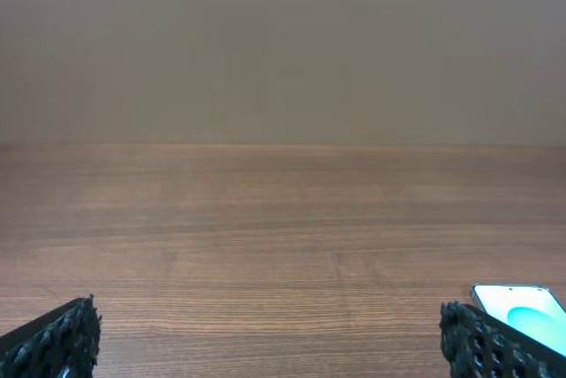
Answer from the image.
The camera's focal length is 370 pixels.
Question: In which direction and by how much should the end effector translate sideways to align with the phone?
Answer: 214 mm to the right

